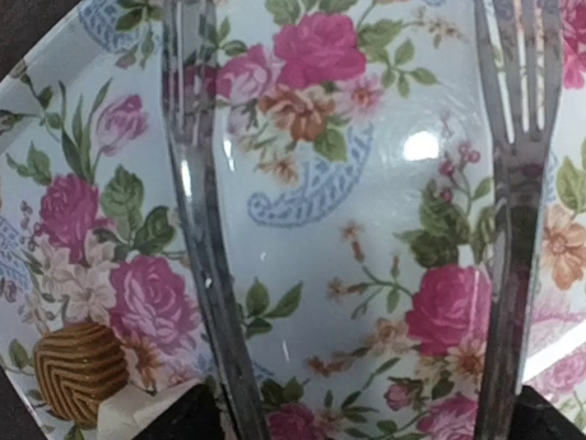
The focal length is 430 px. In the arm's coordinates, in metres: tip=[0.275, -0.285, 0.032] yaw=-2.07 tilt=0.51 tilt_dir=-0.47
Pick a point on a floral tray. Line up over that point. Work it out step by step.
Floral tray: pixel (356, 151)
Going straight down, the gripper lands at: (362, 389)
Gap right in the picture ≈ -0.002 m
Gap up in the picture ≈ 0.064 m
Picture right, in the arm's axes = (cos(yaw), sin(yaw)) = (cos(-2.07), sin(-2.07)) = (-0.479, -0.878)
Picture up, in the arm's axes = (-sin(yaw), cos(yaw)) = (0.878, -0.479)
Move = gap right × picture right + gap up × picture up = -0.002 × (-0.479, -0.878) + 0.064 × (0.878, -0.479) = (0.057, -0.029) m
Target = tip + move = (0.275, -0.285) + (0.057, -0.029) = (0.332, -0.314) m
Distance to move = √(0.057² + (-0.029)²) = 0.064 m
Already lined up (within 0.02 m)? 0.064 ≥ 0.02, so no
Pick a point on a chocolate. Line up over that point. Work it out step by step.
Chocolate: pixel (82, 369)
Going straight down, the gripper lands at: (362, 389)
Gap right in the picture ≈ -0.077 m
Gap up in the picture ≈ 0.003 m
Picture right, in the arm's axes = (cos(yaw), sin(yaw)) = (cos(-2.07), sin(-2.07)) = (-0.479, -0.878)
Picture up, in the arm's axes = (-sin(yaw), cos(yaw)) = (0.878, -0.479)
Move = gap right × picture right + gap up × picture up = -0.077 × (-0.479, -0.878) + 0.003 × (0.878, -0.479) = (0.040, 0.066) m
Target = tip + move = (0.275, -0.285) + (0.040, 0.066) = (0.315, -0.219) m
Distance to move = √(0.040² + 0.066²) = 0.077 m
Already lined up (within 0.02 m)? 0.077 ≥ 0.02, so no
